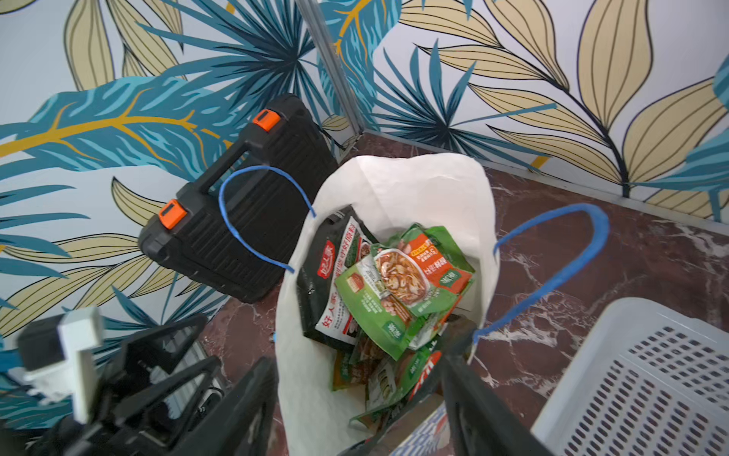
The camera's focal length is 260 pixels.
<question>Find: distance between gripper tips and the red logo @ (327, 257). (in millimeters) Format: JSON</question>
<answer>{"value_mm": 245}</answer>
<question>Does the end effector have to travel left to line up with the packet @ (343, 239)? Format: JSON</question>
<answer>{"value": true}</answer>
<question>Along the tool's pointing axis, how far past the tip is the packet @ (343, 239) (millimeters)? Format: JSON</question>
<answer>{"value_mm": 253}</answer>
